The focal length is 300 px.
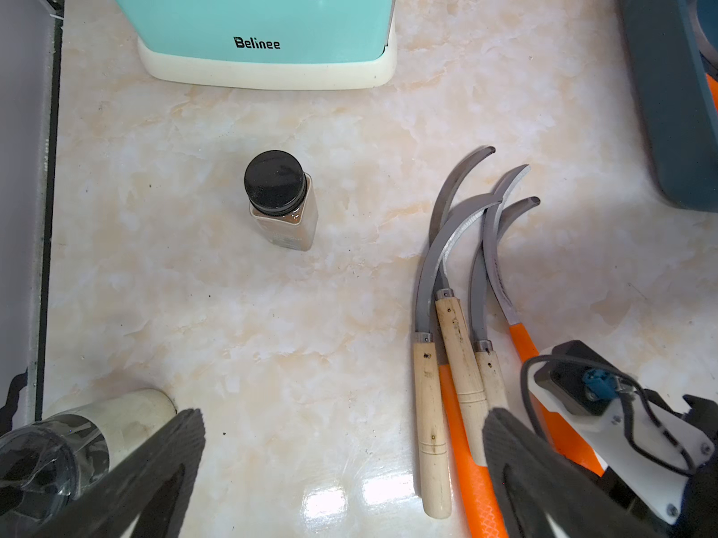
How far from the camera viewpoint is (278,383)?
27.5 cm

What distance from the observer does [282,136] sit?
319mm

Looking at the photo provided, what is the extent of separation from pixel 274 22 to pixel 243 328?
0.26 metres

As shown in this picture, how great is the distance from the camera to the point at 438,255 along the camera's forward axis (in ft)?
1.01

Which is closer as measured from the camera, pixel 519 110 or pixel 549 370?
pixel 549 370

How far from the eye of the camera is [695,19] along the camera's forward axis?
379 mm

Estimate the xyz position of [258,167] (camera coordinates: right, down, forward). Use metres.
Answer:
(-0.070, -0.066, 0.201)

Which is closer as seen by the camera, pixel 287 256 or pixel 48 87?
pixel 287 256

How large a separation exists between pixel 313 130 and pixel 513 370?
30.3 cm

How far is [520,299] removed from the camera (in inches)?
12.15

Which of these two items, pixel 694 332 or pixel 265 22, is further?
pixel 694 332

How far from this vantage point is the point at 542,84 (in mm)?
357

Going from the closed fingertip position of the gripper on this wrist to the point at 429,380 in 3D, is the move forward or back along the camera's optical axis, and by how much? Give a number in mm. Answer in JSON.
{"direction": "forward", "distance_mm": 171}

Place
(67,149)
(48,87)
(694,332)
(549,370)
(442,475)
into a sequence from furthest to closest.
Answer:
1. (48,87)
2. (694,332)
3. (67,149)
4. (442,475)
5. (549,370)

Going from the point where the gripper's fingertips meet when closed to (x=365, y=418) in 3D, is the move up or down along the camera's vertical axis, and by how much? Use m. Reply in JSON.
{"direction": "down", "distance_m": 0.079}

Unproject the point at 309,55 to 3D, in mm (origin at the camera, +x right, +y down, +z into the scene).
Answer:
(-49, -198, 288)

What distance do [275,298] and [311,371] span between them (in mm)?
73

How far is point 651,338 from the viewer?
31.3 centimetres

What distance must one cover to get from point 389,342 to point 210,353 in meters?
0.17

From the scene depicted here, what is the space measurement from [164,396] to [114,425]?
0.230 feet

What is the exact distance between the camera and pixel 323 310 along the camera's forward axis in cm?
29.0

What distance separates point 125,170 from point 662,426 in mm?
459

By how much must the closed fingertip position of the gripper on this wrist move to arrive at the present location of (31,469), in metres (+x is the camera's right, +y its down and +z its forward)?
(-0.168, 0.053, 0.056)

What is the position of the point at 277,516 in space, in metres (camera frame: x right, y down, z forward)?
(-0.070, 0.195, 0.257)

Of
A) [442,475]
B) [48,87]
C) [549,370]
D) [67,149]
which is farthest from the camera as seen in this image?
[48,87]

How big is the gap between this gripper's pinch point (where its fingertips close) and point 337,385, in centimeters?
19.1

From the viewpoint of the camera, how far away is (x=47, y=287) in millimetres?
277
